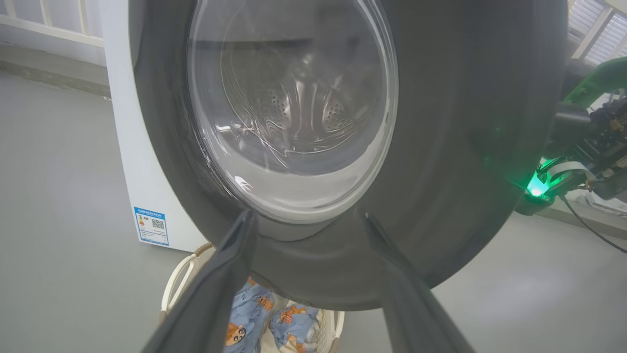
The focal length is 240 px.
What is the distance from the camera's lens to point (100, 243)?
55.5cm

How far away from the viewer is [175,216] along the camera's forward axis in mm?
516

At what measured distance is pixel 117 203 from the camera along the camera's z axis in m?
0.663

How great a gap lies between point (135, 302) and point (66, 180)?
481 mm

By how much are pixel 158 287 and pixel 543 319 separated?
43.16 inches

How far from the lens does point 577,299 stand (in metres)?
0.822

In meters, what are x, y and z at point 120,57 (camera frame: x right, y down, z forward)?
(-0.288, -0.171, 0.349)

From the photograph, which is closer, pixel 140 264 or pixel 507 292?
pixel 140 264

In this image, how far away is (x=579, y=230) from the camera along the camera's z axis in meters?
1.322

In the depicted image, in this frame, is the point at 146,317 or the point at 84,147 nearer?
the point at 146,317

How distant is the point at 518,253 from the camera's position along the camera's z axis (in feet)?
3.229

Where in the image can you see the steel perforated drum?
[298, 112]

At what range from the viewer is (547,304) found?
772mm

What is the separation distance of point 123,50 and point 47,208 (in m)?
0.545

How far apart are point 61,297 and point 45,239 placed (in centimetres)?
17.5

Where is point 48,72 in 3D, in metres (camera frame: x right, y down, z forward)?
(-1.237, -0.462, 1.055)

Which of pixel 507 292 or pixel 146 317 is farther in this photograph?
pixel 507 292

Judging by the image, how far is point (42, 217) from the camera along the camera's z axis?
563 millimetres
